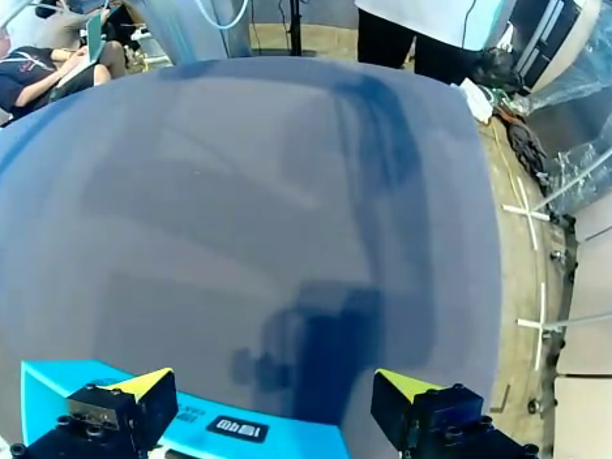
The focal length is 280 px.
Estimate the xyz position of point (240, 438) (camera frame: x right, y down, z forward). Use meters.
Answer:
(-0.055, 0.185, 0.189)

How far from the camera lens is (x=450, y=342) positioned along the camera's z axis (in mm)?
309

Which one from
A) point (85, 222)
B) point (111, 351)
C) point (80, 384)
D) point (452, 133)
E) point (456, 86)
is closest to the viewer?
point (80, 384)

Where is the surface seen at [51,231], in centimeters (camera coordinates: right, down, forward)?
(-49.0, -1.9, 36.8)

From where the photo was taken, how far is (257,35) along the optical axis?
5.681 feet

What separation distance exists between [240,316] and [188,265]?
101 millimetres

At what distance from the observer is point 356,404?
0.921 ft

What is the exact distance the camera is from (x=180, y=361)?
0.295 metres

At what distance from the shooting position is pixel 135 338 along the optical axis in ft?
0.996

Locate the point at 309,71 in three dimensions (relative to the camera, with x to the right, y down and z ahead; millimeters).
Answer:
(16, -323, 495)

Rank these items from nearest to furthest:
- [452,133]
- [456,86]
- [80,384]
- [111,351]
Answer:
1. [80,384]
2. [111,351]
3. [452,133]
4. [456,86]

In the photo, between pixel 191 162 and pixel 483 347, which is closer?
pixel 483 347

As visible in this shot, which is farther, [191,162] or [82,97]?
[82,97]

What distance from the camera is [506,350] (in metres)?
0.983

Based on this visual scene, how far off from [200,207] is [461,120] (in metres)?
0.507

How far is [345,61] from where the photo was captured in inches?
20.07

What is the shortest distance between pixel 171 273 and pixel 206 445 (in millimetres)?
238

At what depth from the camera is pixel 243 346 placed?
306 millimetres

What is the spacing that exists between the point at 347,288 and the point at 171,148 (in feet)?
1.200

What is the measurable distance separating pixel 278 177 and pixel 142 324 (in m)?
0.283

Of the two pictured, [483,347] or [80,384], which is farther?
[483,347]

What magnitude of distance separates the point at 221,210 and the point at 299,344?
0.210 meters

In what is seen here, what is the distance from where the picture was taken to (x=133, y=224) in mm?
368
